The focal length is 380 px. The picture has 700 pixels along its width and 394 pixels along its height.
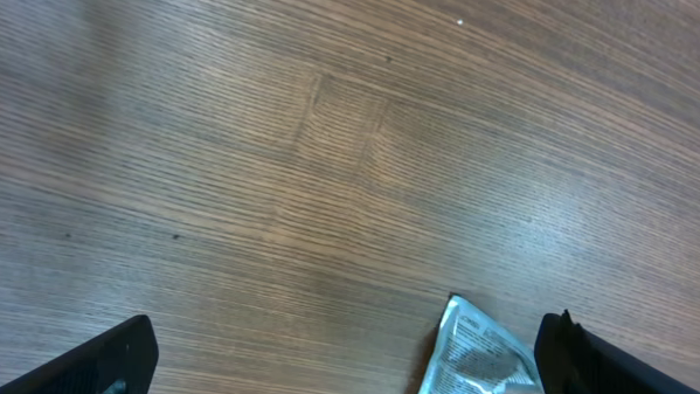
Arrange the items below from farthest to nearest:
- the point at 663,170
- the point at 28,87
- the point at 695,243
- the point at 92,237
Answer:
the point at 695,243 > the point at 663,170 > the point at 92,237 > the point at 28,87

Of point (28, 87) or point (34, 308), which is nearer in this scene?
point (28, 87)

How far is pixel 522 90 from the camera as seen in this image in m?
0.211

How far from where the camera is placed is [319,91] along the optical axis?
19.3cm

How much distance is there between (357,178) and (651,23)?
0.618ft

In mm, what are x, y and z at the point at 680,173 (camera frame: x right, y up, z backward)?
(214, 15, -244)

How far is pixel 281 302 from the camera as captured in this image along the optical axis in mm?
219

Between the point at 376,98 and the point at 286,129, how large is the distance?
0.162 feet

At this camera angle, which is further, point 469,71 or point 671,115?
point 671,115

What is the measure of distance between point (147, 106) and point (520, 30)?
195 mm

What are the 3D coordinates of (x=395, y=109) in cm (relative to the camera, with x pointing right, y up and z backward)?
(2.4, 4.6, -20.2)

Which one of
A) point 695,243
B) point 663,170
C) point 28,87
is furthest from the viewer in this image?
point 695,243

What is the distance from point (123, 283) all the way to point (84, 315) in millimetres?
28

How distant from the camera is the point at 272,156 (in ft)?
0.645

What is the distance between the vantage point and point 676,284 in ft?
0.880

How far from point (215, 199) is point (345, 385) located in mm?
144

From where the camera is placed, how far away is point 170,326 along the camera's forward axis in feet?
0.691

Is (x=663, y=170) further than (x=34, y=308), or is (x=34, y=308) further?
(x=663, y=170)

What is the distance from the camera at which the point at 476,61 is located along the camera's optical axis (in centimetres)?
20.3

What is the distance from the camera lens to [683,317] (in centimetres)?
27.8

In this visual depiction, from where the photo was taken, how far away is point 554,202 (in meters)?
0.233

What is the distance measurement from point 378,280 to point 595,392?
157 mm

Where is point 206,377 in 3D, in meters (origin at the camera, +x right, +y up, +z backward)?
(-0.086, -0.107, -0.223)
